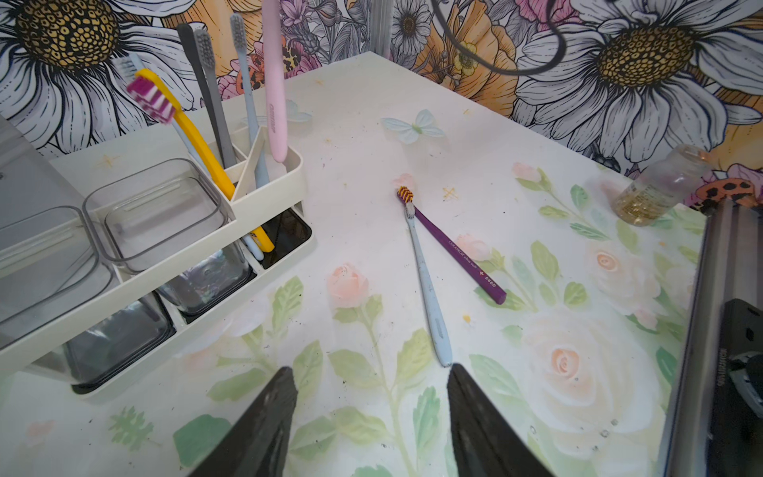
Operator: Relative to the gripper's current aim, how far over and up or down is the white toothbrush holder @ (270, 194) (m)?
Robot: 0.085 m left and 0.013 m up
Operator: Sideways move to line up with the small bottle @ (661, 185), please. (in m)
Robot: 0.358 m right
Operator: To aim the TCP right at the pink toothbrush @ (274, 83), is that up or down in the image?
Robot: Up
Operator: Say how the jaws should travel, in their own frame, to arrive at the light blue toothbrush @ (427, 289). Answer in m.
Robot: 0.058 m right, 0.094 m down and 0.168 m forward
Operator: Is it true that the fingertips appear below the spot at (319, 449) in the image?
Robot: No
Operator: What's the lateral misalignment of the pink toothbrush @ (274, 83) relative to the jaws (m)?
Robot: 0.066 m left
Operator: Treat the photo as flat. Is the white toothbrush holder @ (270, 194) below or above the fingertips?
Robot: Above
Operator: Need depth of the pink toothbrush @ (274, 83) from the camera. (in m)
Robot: Around 0.179 m
